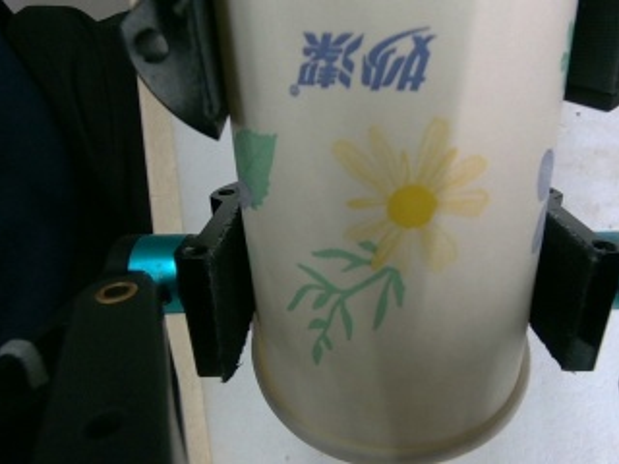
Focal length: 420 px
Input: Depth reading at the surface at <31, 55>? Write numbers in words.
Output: Thirty centimetres.
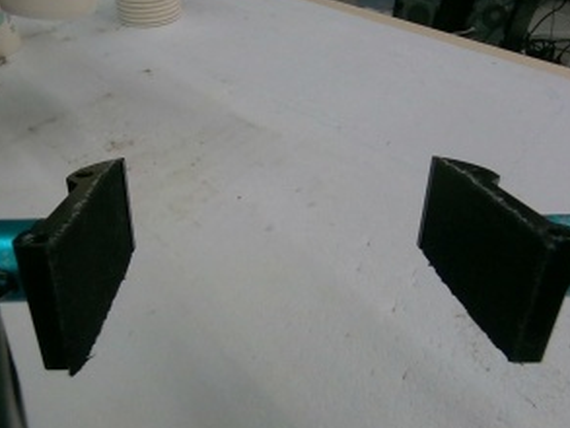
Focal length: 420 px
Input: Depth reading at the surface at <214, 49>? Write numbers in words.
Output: Forty-one centimetres.
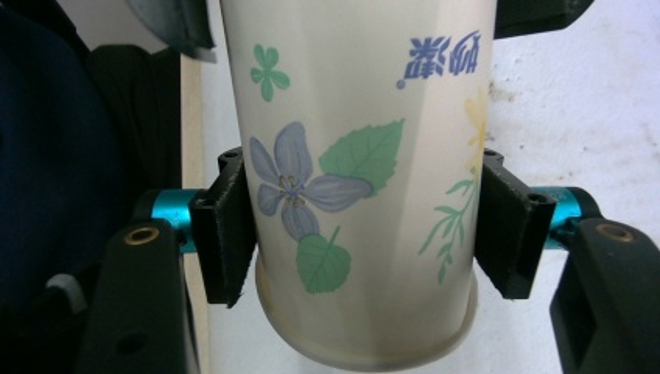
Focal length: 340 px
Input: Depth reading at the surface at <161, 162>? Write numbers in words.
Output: Thirty centimetres.
